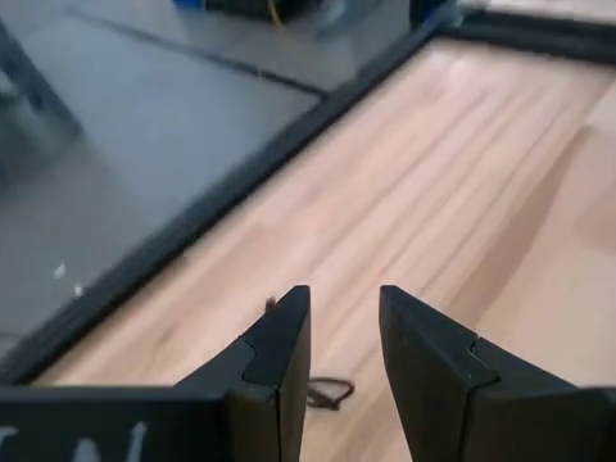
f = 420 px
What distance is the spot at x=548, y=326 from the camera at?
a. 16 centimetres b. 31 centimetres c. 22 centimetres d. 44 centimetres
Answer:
b
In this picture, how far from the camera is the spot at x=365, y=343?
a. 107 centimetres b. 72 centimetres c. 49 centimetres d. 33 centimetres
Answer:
d
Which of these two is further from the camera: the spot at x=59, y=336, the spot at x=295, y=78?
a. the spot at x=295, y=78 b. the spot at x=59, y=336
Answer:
a
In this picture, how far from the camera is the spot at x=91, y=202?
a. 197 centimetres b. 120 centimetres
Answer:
a
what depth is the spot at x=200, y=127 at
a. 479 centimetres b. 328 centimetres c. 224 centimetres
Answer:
c
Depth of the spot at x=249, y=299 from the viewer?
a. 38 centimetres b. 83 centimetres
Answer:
a
